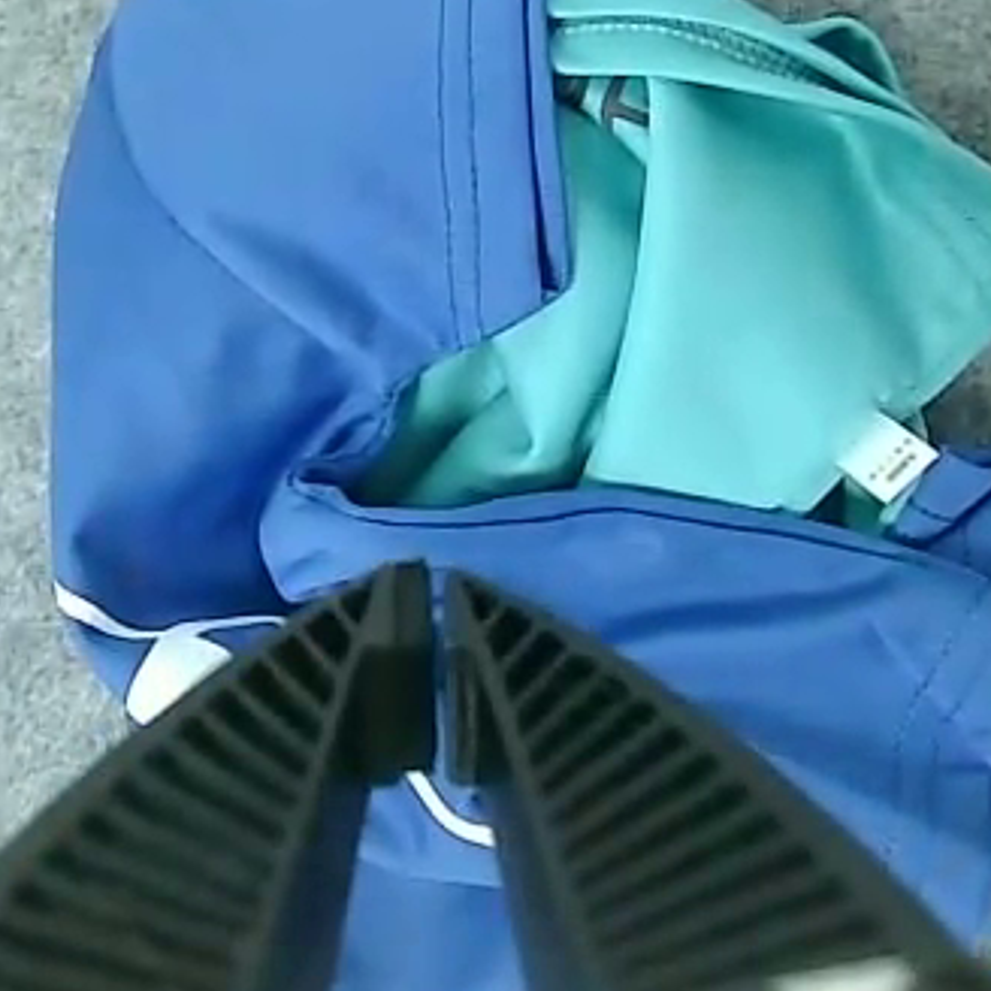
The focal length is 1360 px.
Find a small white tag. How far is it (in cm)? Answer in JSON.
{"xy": [880, 460], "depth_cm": 25.9}
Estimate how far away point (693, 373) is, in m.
0.259
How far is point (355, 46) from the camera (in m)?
0.254
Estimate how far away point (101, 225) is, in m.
0.271
